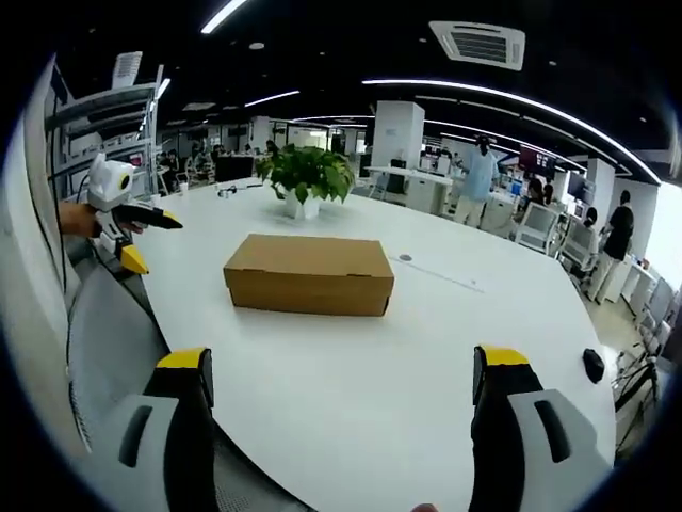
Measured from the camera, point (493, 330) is 372 millimetres away.
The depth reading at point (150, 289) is 391 millimetres.
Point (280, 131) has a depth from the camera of 5518 millimetres.
